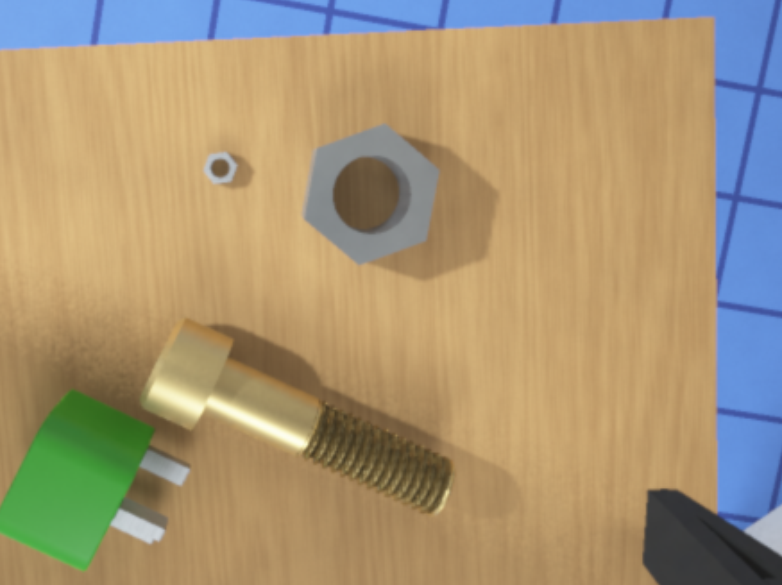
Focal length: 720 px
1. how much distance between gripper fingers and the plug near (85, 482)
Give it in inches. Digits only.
4.7
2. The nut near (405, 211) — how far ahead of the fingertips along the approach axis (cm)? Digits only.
12.1
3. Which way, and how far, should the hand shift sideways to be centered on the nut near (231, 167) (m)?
0.020 left
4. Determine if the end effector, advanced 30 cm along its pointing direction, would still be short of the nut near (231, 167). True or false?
False
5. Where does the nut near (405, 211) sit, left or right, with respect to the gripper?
right
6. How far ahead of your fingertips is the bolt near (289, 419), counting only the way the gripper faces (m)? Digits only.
0.107
